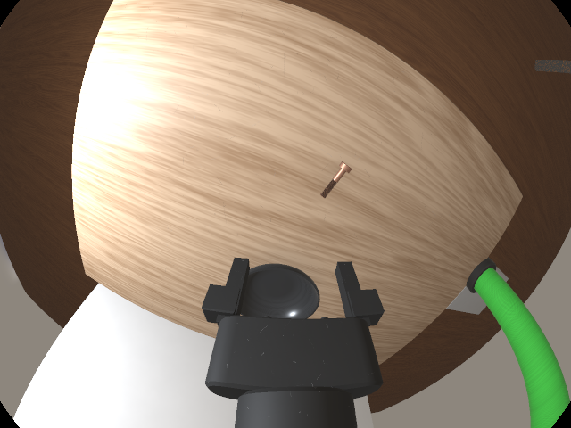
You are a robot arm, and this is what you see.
the bolt at column 335, row 178/the bowl at column 279, row 292 closer to camera: The bolt
pixel column 178, row 116 vs pixel column 283, row 226 nearer camera: Pixel column 178, row 116
pixel column 128, row 258 depth: 31.3 cm
pixel column 434, row 102 z distance from camera: 20.4 cm
depth reading for pixel column 185, row 201: 26.6 cm
lens-to-pixel column 424, row 141 distance: 22.8 cm
